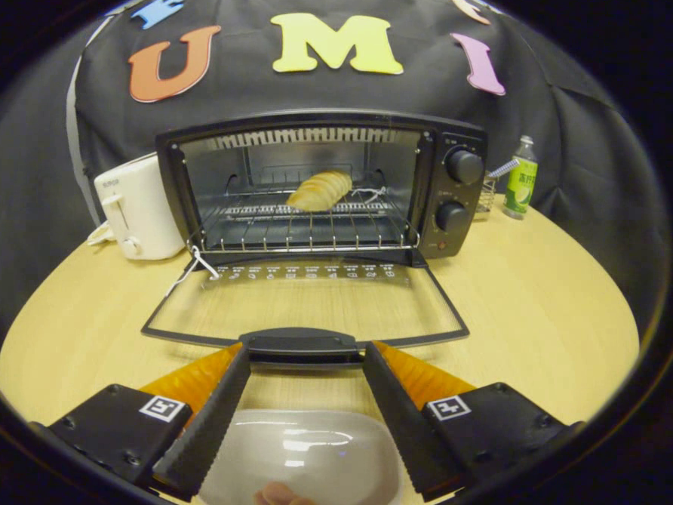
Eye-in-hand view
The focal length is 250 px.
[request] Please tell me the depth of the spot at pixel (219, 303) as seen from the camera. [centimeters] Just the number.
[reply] 23.0
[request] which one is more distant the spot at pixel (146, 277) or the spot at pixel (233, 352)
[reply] spot at pixel (146, 277)
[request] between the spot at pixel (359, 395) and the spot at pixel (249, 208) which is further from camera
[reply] spot at pixel (249, 208)
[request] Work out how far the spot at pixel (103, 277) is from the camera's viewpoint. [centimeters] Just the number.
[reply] 24.7
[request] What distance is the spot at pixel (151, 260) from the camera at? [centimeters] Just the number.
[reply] 28.8
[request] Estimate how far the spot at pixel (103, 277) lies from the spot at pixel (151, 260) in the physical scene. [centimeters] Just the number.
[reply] 9.5
